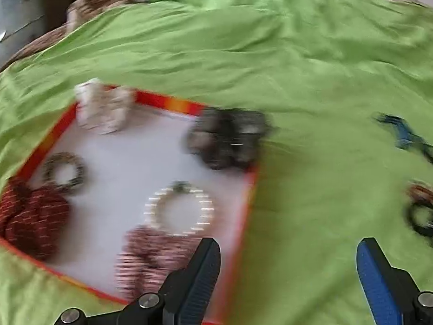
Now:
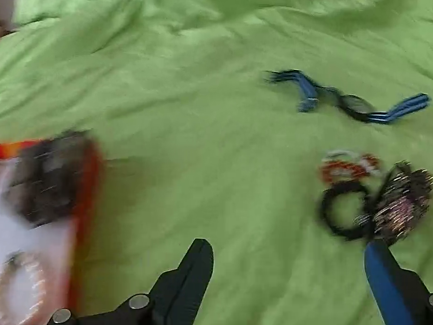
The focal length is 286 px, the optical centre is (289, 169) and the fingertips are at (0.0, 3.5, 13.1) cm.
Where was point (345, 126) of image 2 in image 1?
[425, 165]
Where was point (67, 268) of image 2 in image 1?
[244, 204]
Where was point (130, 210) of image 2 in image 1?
[285, 179]
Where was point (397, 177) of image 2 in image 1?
out of view
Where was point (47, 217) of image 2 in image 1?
[221, 164]
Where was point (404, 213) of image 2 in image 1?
out of view
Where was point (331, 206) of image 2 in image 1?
[413, 211]
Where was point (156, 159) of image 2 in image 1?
[302, 151]
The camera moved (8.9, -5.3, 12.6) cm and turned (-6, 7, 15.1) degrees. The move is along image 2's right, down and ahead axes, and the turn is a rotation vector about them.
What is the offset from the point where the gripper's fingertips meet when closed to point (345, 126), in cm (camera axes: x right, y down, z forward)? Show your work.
In image 1: (425, 165)
Lens distortion: too large to triangulate
Depth by eye ≈ 32.2 cm
Right of the camera ≈ 6.5 cm
Down from the camera ≈ -4.9 cm
Offset = (right, down, depth) − fingertips = (6.5, -4.9, 32.2) − (0.0, 3.5, 13.1) = (6.5, -8.4, 19.1) cm
Is that point where the fingertips would close? no
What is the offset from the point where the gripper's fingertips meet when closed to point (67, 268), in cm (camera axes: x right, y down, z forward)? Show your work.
In image 1: (244, 204)
Lens distortion: too large to triangulate
Depth by eye ≈ 14.9 cm
Right of the camera ≈ -15.8 cm
Down from the camera ≈ 7.0 cm
Offset = (right, down, depth) − fingertips = (-15.8, 7.0, 14.9) − (0.0, 3.5, 13.1) = (-15.8, 3.5, 1.8) cm
Is that point where the fingertips would close? no
